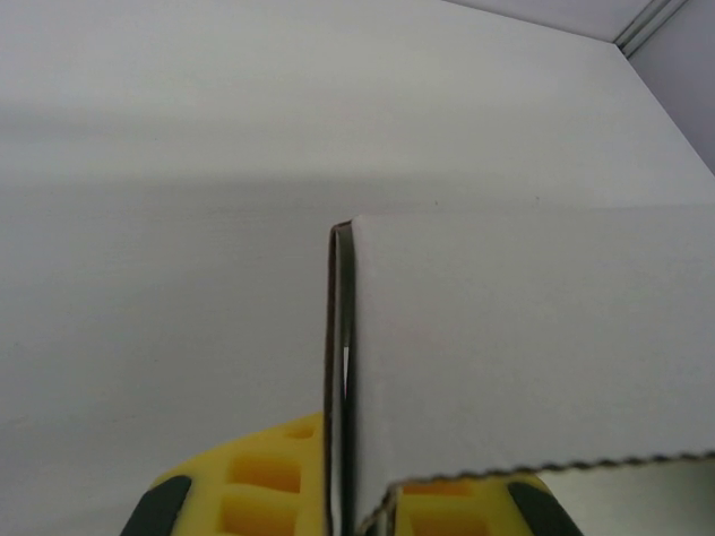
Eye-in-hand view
estimated 3D distance, the paper box seen at [528, 348] to the spot at pixel [83, 28]: 335 mm
camera-nearest of the paper box seen at [528, 348] and the spot at pixel [300, 232]: the paper box seen at [528, 348]
closer one (the spot at pixel [162, 212], the spot at pixel [83, 28]): the spot at pixel [162, 212]
farther one between the spot at pixel [178, 164] and the spot at pixel [139, 487]: the spot at pixel [178, 164]
depth of the spot at pixel [103, 132]: 247 mm
estimated 3D distance, the spot at pixel [103, 132] to the spot at pixel [162, 212]: 60 mm
